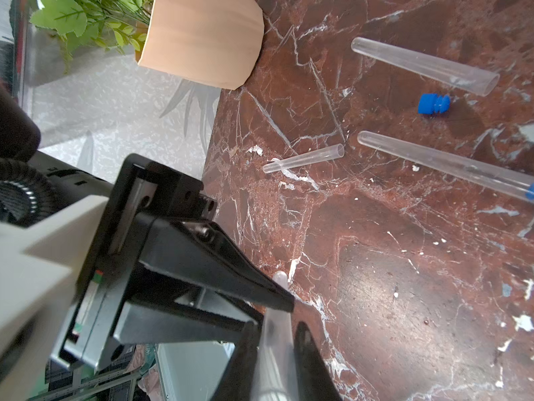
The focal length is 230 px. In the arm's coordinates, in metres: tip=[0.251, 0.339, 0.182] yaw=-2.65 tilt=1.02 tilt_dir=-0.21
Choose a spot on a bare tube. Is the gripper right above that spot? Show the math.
Bare tube: at (473, 80)
Where the gripper would land: (424, 279)
Offset right in the picture ≈ 0.046 m
Offset up in the picture ≈ 0.154 m
Picture right, in the arm's axes = (cos(yaw), sin(yaw)) = (cos(-2.65), sin(-2.65)) = (-0.882, -0.472)
Picture up, in the arm's axes = (-sin(yaw), cos(yaw)) = (0.472, -0.882)
Move = offset right × picture right + offset up × picture up = 0.046 × (-0.882, -0.472) + 0.154 × (0.472, -0.882) = (0.032, -0.158) m
Target = tip + move = (0.251, 0.339) + (0.032, -0.158) = (0.283, 0.181) m
Distance to move = √(0.032² + (-0.158)²) = 0.161 m
Lined up (within 0.02 m)? 0.161 ≥ 0.02, so no
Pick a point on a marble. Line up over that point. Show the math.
Marble: at (446, 287)
Where the gripper would land: (424, 279)
Offset right in the picture ≈ 0.016 m
Offset up in the picture ≈ -0.003 m
Picture right, in the arm's axes = (cos(yaw), sin(yaw)) = (cos(-2.65), sin(-2.65)) = (-0.882, -0.472)
Picture up, in the arm's axes = (-sin(yaw), cos(yaw)) = (0.472, -0.882)
Move = offset right × picture right + offset up × picture up = 0.016 × (-0.882, -0.472) + (-0.003) × (0.472, -0.882) = (-0.016, -0.005) m
Target = tip + move = (0.251, 0.339) + (-0.016, -0.005) = (0.235, 0.334) m
Distance to move = √((-0.016)² + (-0.005)²) = 0.017 m
Lined up before moving (within 0.02 m)? 0.017 < 0.02, so yes
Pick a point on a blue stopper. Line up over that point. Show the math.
Blue stopper: at (433, 103)
Where the gripper would land: (424, 279)
Offset right in the picture ≈ 0.020 m
Offset up in the picture ≈ 0.141 m
Picture right, in the arm's axes = (cos(yaw), sin(yaw)) = (cos(-2.65), sin(-2.65)) = (-0.882, -0.472)
Picture up, in the arm's axes = (-sin(yaw), cos(yaw)) = (0.472, -0.882)
Move = offset right × picture right + offset up × picture up = 0.020 × (-0.882, -0.472) + 0.141 × (0.472, -0.882) = (0.049, -0.134) m
Target = tip + move = (0.251, 0.339) + (0.049, -0.134) = (0.300, 0.205) m
Distance to move = √(0.049² + (-0.134)²) = 0.143 m
Lined up before moving (within 0.02 m)? 0.143 ≥ 0.02, so no
